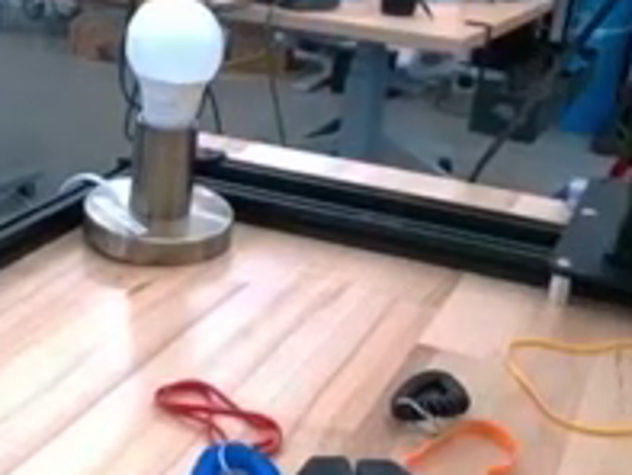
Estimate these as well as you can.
* **camera-to-surface at 78,146 distance:** 341 cm
* **estimated depth of the surface at 559,277:** 64 cm
* **real distance the surface at 126,373 to the surface at 623,438:** 24 cm
* **larger camera distance the surface at 623,438 or the surface at 457,348:** the surface at 457,348
* **camera-to-surface at 126,373 distance:** 51 cm
* **the surface at 283,264 distance to camera:** 66 cm
* **the surface at 174,158 camera range:** 65 cm
